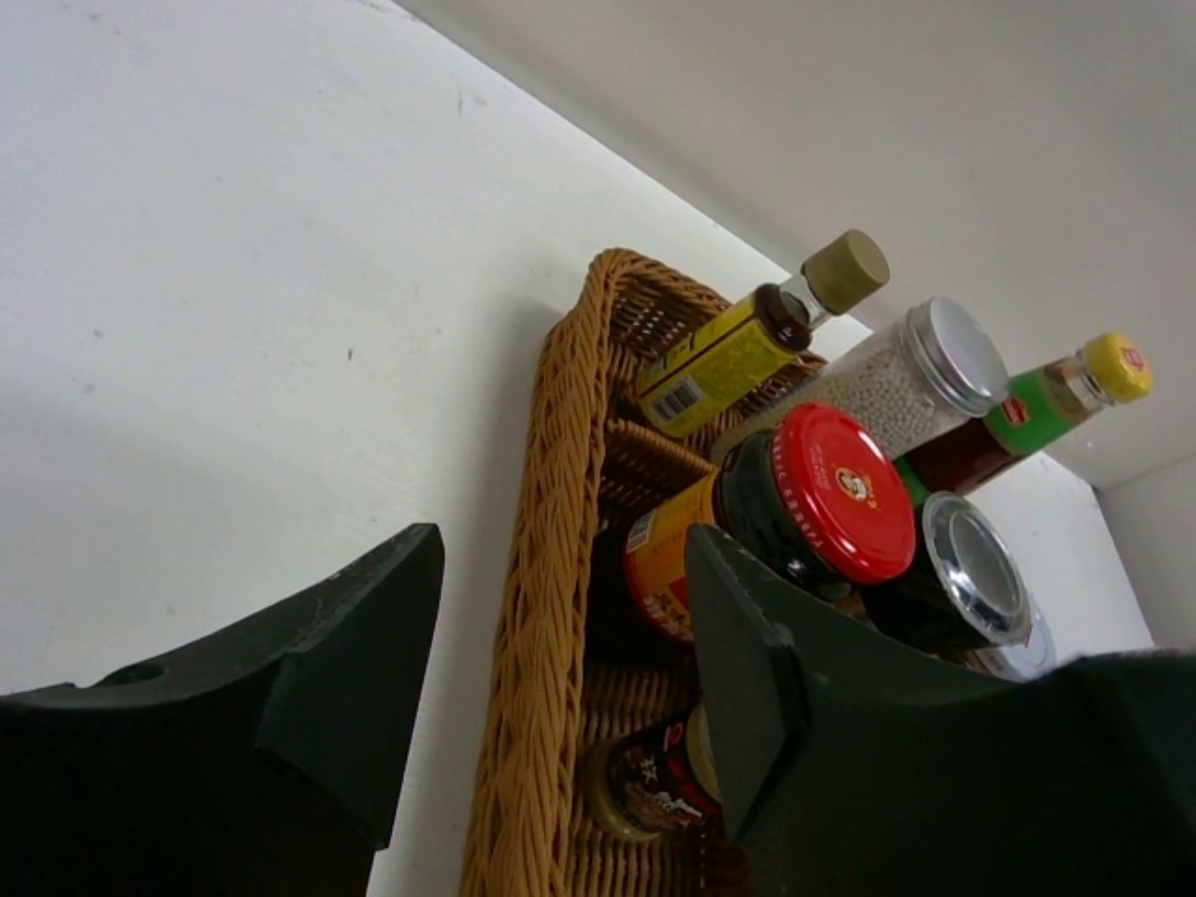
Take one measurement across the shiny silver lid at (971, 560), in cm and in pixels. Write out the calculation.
True size: about 6.1 cm
Endpoints: (938, 493), (1013, 644)
Apparent size = sqrt((1013 - 938)^2 + (644 - 493)^2) = 169 px
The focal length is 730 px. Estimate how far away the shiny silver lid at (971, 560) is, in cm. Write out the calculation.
Depth = focal length * true size / apparent size = 730 * 6.1 / 169 = 26.3 cm
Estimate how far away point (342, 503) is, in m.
0.294
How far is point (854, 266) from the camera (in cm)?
30.0
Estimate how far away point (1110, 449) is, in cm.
82.8
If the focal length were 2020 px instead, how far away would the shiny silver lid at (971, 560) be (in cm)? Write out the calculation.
Depth = focal length * true size / apparent size = 2020 * 6.1 / 169 = 72.9 cm
